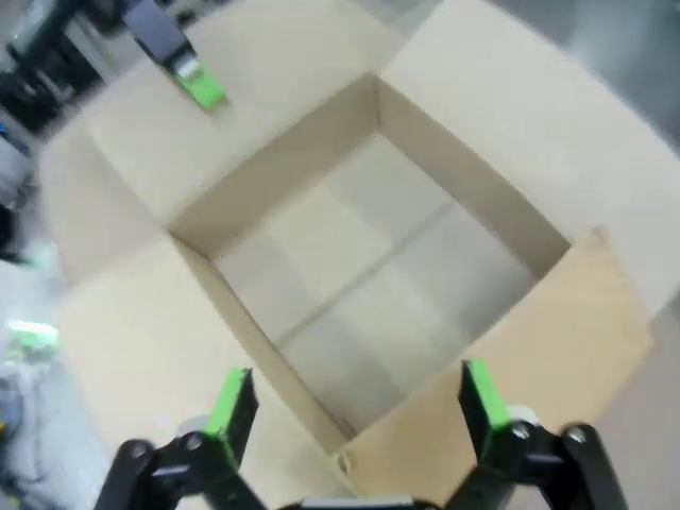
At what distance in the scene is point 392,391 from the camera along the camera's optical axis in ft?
1.15

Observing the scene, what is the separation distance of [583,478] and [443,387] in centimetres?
14.9

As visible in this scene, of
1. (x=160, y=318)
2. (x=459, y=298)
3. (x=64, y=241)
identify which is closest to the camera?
(x=160, y=318)

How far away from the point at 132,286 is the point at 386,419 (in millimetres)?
228

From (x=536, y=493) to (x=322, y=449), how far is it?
0.784 ft

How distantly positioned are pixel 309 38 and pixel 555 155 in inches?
9.32

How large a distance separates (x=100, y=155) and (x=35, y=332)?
327mm

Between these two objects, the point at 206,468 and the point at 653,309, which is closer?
the point at 206,468

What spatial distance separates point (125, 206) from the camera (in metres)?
0.46

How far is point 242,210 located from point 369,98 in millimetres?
171

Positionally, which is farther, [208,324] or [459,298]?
[459,298]

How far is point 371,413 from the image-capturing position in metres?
0.35

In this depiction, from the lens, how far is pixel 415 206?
398 millimetres

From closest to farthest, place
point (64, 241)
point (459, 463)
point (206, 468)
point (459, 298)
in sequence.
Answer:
1. point (206, 468)
2. point (459, 463)
3. point (459, 298)
4. point (64, 241)

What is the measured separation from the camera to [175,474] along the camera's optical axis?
0.09m

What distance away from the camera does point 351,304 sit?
37.8 centimetres

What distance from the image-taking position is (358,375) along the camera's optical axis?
0.36 metres

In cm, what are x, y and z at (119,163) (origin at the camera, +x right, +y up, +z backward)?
(-19.0, 8.7, -28.6)

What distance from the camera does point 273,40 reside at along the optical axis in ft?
0.99

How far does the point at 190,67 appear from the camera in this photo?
0.25 metres

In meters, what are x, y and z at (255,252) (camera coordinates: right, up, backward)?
(-0.091, 0.012, -0.407)

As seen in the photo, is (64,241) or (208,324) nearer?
(208,324)

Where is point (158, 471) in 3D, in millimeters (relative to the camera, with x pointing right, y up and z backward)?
(-50, -57, -86)
